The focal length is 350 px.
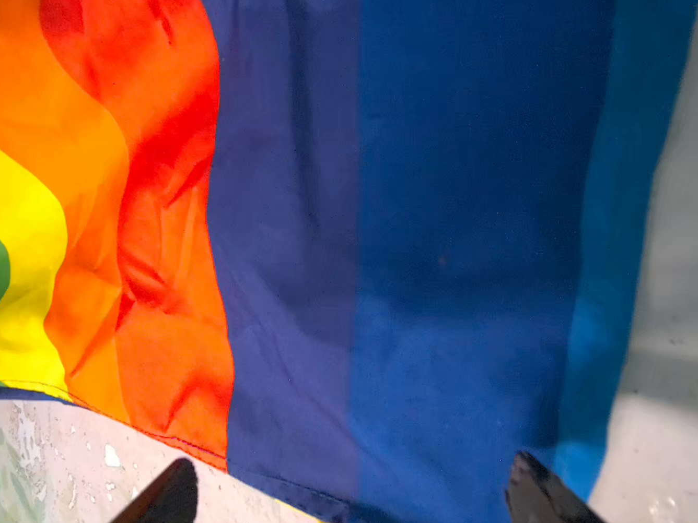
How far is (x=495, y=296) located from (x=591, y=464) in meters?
0.06

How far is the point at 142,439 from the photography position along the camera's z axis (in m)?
0.23

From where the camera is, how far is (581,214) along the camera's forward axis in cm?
10.5

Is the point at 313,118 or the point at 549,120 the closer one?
the point at 549,120

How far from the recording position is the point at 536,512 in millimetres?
77

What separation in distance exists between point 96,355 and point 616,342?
25.3 cm

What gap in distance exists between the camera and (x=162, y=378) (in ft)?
0.62

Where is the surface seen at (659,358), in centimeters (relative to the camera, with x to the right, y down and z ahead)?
(8.8, 2.6, 10.1)

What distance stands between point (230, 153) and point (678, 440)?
6.91 inches

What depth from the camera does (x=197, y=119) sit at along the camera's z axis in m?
0.15

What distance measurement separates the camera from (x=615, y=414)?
4.23 inches

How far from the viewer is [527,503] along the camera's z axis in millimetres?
81

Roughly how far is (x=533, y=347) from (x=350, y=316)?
6.2 centimetres

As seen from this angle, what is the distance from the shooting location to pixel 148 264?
0.18 meters

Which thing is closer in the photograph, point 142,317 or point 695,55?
point 695,55

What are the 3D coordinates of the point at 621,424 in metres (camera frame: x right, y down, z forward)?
(0.082, 0.046, 0.107)

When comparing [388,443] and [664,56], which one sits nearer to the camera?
[664,56]

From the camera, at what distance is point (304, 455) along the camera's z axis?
16.0 cm

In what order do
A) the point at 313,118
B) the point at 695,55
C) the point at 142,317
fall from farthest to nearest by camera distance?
the point at 142,317, the point at 313,118, the point at 695,55

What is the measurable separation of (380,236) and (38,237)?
218 millimetres

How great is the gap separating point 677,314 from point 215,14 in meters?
0.18

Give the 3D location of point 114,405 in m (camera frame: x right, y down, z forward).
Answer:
(-0.141, 0.081, 0.208)

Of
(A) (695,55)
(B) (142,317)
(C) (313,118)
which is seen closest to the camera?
(A) (695,55)
